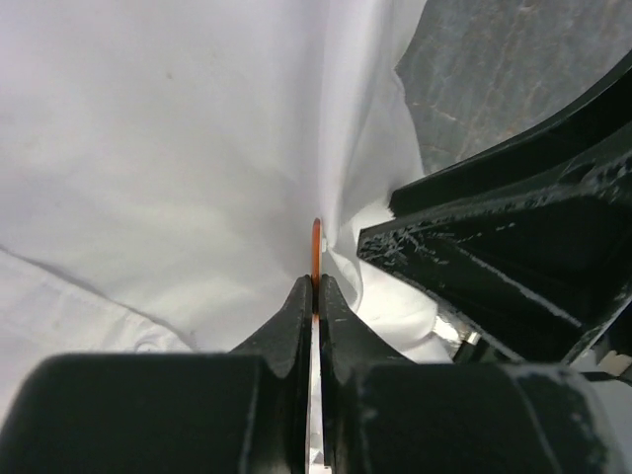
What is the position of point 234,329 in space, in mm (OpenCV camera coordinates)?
(-45, 47, 201)

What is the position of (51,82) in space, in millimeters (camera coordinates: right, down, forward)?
(-105, -61, 148)

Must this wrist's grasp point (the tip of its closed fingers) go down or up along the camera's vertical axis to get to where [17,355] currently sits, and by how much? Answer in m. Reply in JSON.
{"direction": "down", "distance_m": 0.030}

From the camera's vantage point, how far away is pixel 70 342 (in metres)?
0.17

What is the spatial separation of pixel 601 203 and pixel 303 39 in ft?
0.48

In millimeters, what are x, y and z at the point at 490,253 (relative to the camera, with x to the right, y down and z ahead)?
(55, 5, 124)

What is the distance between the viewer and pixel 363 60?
0.17 meters

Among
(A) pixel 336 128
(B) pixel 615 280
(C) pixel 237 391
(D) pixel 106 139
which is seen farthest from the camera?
(A) pixel 336 128

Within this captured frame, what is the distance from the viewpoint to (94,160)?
159 mm

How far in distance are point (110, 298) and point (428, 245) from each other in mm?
139

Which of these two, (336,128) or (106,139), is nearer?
(106,139)

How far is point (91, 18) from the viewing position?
0.15 meters

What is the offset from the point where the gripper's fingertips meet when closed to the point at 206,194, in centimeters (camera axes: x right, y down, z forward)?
(-5.3, -4.0, 3.4)

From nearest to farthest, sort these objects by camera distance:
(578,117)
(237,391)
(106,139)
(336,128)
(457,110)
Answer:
(237,391) → (578,117) → (106,139) → (336,128) → (457,110)

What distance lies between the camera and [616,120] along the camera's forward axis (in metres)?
0.13

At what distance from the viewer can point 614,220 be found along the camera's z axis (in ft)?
0.33

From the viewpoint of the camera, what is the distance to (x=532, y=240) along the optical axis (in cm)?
11.5

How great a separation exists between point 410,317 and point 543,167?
120mm

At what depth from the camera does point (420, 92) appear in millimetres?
239

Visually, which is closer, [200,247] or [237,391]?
[237,391]

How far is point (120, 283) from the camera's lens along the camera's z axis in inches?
6.83

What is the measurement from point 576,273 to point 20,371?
0.698ft

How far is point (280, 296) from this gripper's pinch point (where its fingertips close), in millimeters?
59

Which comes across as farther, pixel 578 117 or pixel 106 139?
pixel 106 139

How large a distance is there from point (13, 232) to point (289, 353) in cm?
13.6

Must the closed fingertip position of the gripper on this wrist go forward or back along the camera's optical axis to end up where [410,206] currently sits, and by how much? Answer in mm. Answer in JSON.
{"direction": "forward", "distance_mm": 31}

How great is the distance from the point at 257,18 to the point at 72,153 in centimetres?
10.0
